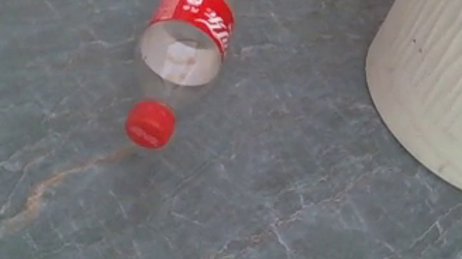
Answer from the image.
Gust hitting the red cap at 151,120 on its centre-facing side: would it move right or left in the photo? left
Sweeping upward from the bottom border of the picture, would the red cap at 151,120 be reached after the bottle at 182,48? no
